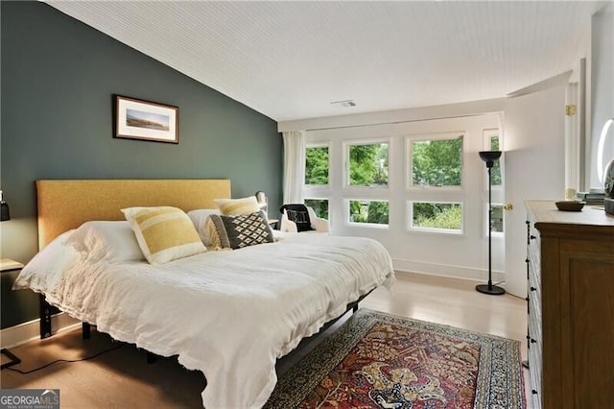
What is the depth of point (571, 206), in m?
1.504
